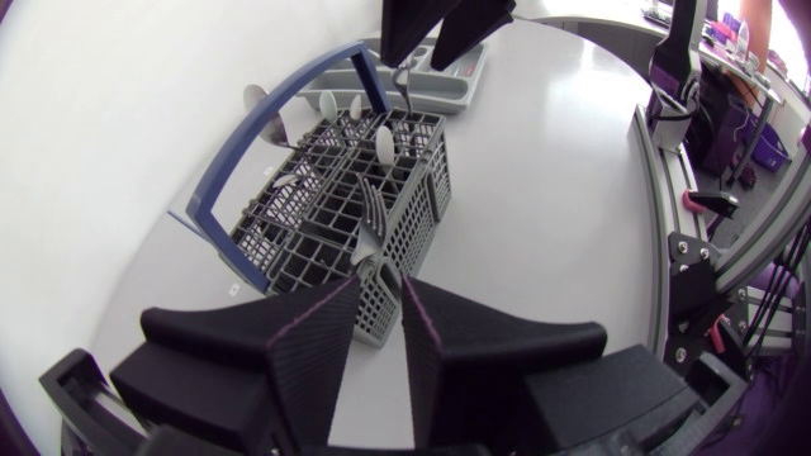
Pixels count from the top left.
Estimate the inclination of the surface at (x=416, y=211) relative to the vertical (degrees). 1
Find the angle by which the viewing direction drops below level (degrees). 55
